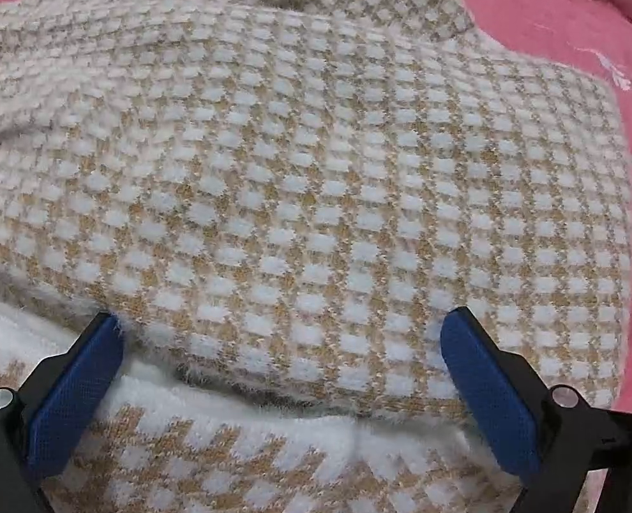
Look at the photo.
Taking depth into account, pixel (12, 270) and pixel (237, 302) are 3.0 in apart.
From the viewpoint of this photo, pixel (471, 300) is 4.6 in away.
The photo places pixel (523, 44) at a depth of 9.5 in.
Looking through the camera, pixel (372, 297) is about 4.3 in away.
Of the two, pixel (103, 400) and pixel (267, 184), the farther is pixel (267, 184).
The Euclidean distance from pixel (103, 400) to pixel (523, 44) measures 13.0 in.
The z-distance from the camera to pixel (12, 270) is 3.9 in.
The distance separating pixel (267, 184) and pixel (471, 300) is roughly 3.0 in.
